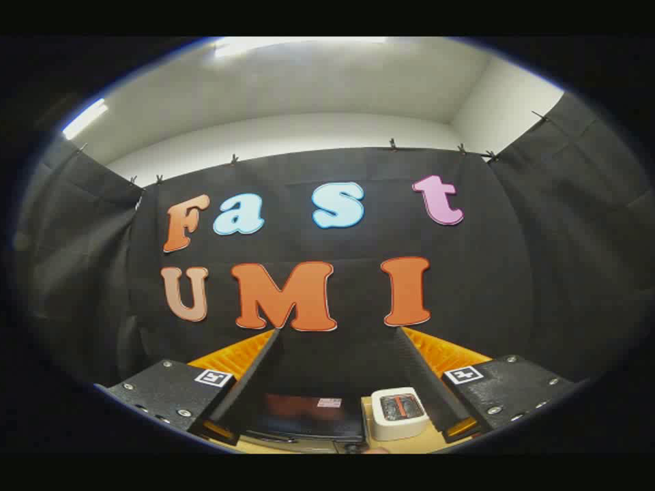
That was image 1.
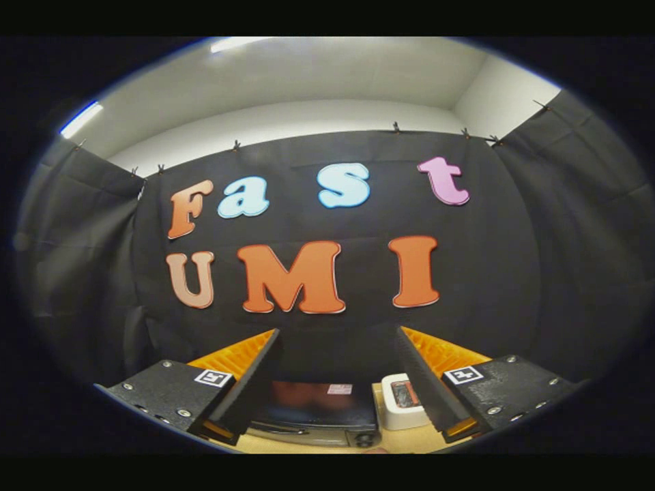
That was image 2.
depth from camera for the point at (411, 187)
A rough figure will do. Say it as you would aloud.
eighty-eight centimetres
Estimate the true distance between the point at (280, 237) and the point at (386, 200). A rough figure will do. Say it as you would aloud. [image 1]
fifty centimetres
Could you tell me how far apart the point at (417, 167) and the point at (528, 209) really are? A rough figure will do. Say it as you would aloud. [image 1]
seventy-three centimetres
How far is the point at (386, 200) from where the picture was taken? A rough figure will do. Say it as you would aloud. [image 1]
ninety-six centimetres
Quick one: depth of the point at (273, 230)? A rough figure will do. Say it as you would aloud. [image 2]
eighty-eight centimetres
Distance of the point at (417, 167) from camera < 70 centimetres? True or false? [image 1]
false
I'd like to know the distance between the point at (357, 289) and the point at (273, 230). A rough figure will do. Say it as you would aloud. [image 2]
forty-two centimetres
